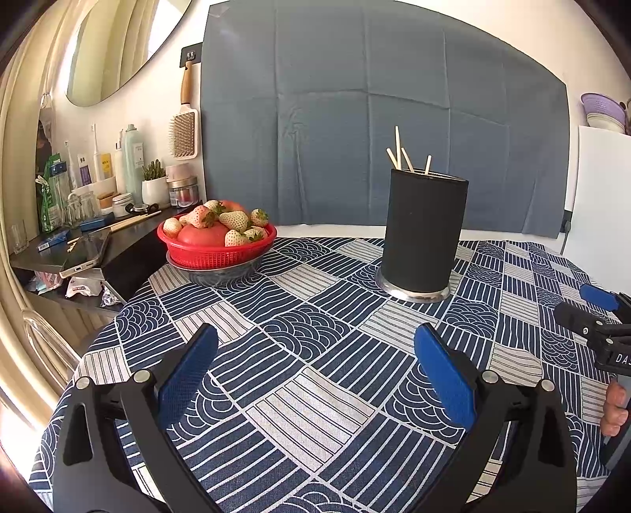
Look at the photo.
Prompt: I need the actual distance from point (390,378) to point (183,223), not the on-screen one. (in meters) Roughly is fine. Format: JSON
Response: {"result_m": 0.31}

Prompt: I need the actual distance from point (282,250) to point (374,444), not the on-screen one. (in meters) Roughly is fine. Format: JSON
Response: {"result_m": 0.36}

Prompt: I need the actual distance from point (372,212) to point (380,289), not the on-screen one. (in meters) Roughly is fine. Format: JSON
Response: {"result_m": 0.27}

Prompt: closest to cam between point (380,289) and point (372,212)? Format: JSON
Response: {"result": "point (380,289)"}

Prompt: what depth is point (390,378) at
(in meters) Roughly is fine. Format: JSON
Response: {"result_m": 0.19}

